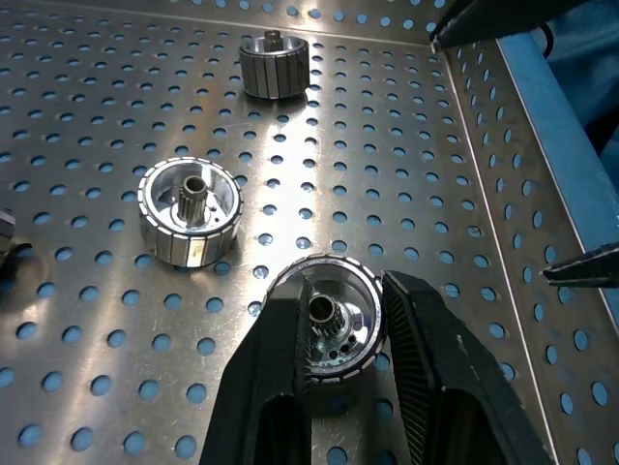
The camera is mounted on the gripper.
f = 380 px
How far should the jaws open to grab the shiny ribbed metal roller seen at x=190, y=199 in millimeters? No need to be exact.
35
